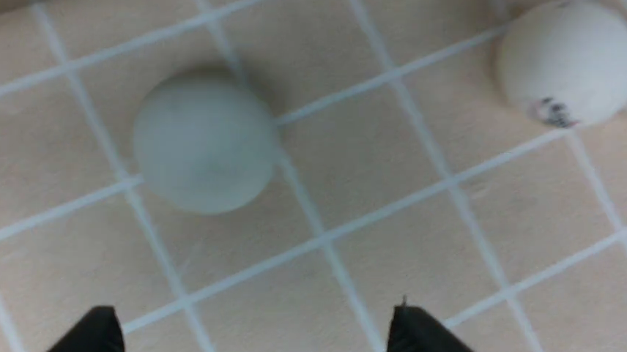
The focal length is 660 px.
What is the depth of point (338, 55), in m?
0.205
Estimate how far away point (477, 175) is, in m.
0.209
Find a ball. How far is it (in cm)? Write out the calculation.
Location: (568, 58)
Endpoints: (565, 4), (574, 125)
Span in pixels = sqrt((574 - 565)^2 + (125 - 4)^2) = 121 px
True span: about 3.4 cm
Depth = focal length * true span / span in pixels = 660 * 3.4 / 121 = 18.5 cm
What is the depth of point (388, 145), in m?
0.205
